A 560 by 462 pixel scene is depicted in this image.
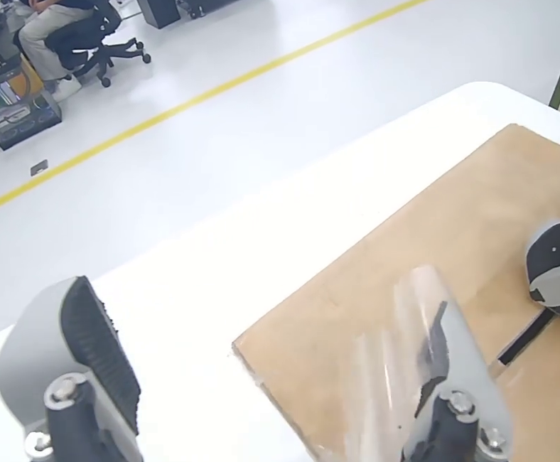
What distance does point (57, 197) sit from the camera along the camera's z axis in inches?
73.02

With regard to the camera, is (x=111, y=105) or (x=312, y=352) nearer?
(x=312, y=352)

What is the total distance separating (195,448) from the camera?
326mm

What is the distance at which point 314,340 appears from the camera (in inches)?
8.47

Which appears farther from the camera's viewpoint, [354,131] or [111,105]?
[111,105]

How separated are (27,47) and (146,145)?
1.353 meters

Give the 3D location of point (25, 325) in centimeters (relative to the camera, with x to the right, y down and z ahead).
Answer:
(-6.7, 2.4, 8.3)

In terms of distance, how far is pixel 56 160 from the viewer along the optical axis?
211.4 cm

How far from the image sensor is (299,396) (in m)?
0.194

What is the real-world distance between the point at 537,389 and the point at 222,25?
334.3 cm

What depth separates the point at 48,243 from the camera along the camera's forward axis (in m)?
1.613

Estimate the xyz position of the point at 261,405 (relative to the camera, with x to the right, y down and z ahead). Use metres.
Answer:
(-0.020, 0.190, 0.346)

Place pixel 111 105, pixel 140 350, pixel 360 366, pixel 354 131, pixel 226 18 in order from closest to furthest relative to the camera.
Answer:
pixel 360 366, pixel 140 350, pixel 354 131, pixel 111 105, pixel 226 18

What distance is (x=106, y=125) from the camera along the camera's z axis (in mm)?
2269

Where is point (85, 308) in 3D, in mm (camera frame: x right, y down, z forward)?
(-58, 23, 96)

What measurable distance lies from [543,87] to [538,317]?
199.9cm

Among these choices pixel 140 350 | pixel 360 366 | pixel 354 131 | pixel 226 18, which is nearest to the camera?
pixel 360 366

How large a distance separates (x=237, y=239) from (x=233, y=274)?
64 mm

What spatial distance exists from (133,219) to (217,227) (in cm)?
120.9

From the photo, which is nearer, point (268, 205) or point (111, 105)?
point (268, 205)

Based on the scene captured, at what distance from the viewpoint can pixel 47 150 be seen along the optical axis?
2.232 m

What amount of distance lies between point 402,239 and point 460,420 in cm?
19.0

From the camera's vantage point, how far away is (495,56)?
76.87 inches
